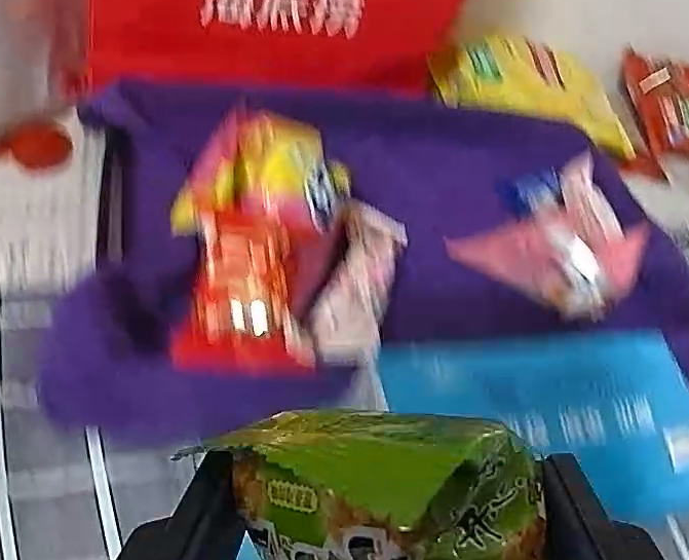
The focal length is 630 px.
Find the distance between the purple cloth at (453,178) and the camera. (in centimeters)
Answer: 40.5 centimetres
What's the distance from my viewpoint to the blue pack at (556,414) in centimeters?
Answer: 22.9 centimetres
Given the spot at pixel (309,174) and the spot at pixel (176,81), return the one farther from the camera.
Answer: the spot at pixel (176,81)
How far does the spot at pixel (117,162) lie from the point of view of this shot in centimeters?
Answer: 33.0 centimetres
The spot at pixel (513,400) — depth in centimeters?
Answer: 22.9 centimetres
